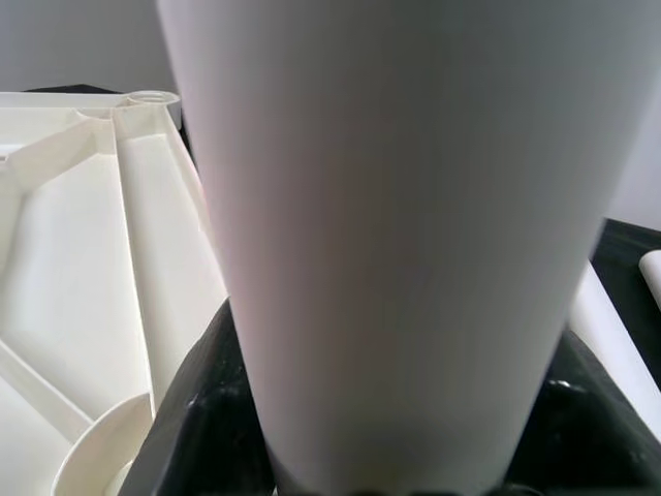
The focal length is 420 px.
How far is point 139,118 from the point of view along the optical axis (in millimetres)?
356

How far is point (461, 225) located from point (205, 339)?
1.75 inches

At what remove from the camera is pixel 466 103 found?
41mm

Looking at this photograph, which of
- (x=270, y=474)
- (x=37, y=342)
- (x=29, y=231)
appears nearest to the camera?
(x=270, y=474)

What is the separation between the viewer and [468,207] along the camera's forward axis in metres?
0.045

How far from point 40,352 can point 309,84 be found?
0.728 ft

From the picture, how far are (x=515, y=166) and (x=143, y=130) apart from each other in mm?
380

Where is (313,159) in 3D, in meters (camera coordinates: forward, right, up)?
(0.043, -0.002, 0.008)

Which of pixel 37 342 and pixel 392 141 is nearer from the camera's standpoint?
pixel 392 141

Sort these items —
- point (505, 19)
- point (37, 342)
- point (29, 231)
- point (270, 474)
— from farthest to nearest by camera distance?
point (29, 231) → point (37, 342) → point (270, 474) → point (505, 19)

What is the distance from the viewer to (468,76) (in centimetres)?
4.0

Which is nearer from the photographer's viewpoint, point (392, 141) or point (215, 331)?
point (392, 141)

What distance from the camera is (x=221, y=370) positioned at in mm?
60

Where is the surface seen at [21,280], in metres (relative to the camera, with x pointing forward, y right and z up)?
(0.243, -0.182, -0.025)

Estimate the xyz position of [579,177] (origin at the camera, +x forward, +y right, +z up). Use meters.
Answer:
(0.047, 0.028, 0.007)

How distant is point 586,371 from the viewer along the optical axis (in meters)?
0.063

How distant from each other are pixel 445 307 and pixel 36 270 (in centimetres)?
27.9

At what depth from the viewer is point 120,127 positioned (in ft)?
1.144

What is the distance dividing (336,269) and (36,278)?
0.870ft

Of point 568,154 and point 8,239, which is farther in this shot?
point 8,239

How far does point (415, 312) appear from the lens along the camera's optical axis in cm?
5.1

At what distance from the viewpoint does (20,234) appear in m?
0.278
